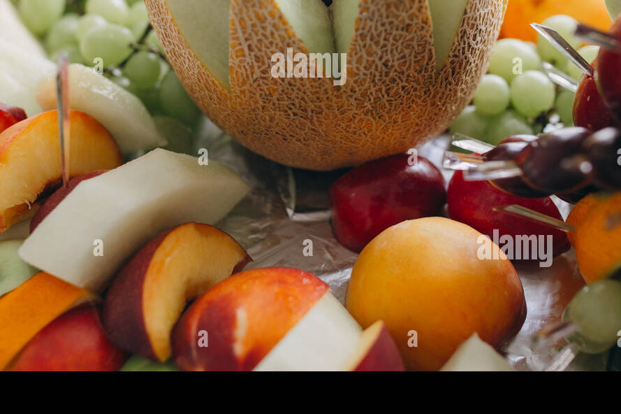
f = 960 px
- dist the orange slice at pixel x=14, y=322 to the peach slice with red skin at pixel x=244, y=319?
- 7.8cm
